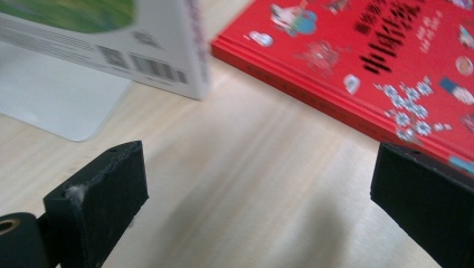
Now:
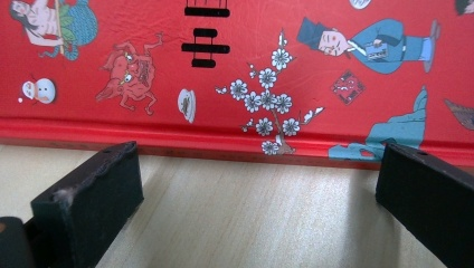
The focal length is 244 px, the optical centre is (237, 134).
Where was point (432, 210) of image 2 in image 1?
on the gripper
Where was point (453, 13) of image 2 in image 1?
out of view
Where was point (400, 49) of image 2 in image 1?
out of view
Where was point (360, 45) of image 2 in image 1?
out of view
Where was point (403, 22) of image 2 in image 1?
out of view
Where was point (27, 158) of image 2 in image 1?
[245, 85]
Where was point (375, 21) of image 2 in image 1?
out of view
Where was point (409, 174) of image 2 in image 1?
on the gripper
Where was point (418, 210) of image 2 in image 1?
on the gripper
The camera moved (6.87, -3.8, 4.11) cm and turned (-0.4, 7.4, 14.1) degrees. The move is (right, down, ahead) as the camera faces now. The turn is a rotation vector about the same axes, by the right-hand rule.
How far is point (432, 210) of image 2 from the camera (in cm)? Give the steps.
In image 1: it moves with the camera, so can't triangulate
Depth ~ 6.5 cm
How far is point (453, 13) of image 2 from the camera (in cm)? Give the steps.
In image 1: out of view, so can't triangulate
Depth ~ 8.2 cm
